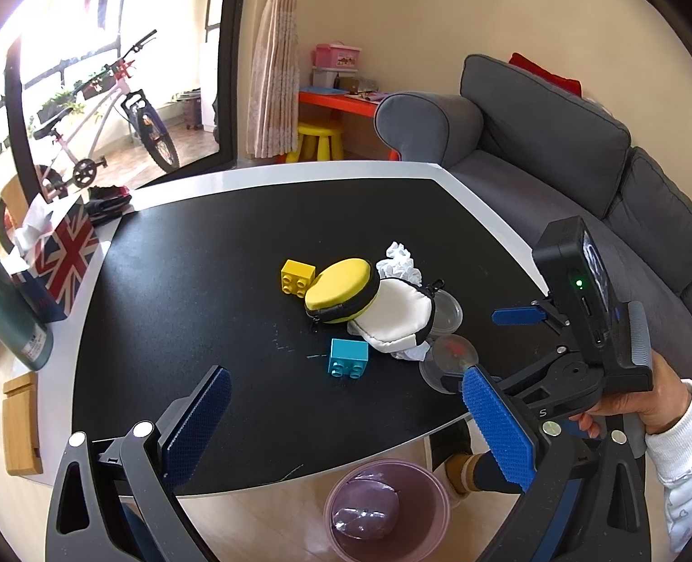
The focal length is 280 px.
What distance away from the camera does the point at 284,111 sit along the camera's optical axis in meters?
1.174

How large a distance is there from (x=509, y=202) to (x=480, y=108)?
1.999ft

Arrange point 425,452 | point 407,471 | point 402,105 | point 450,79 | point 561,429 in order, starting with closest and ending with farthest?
point 561,429, point 407,471, point 425,452, point 402,105, point 450,79

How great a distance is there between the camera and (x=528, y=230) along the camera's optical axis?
1.902 feet

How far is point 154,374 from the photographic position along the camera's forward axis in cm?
21.0

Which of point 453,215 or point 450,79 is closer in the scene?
point 453,215

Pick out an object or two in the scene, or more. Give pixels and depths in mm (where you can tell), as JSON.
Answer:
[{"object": "green bottle", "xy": [13, 321]}, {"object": "Union Jack tissue box", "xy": [61, 257]}, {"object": "pink bin", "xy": [387, 513], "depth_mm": 459}, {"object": "grey sofa", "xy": [548, 135], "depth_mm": 762}]

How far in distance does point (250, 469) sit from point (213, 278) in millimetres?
216

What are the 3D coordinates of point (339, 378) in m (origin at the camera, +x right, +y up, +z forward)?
(-0.006, -0.088, 0.242)

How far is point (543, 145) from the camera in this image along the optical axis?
0.800 meters

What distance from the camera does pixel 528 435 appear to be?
2.39 inches

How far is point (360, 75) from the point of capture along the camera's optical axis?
1.369 m

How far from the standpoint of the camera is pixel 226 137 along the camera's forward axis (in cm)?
130.7

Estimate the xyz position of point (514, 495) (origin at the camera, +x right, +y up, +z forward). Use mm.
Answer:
(455, -569, 478)

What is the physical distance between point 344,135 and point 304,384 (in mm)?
1681

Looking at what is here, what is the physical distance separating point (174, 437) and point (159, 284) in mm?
289

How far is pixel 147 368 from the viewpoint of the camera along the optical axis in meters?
0.213
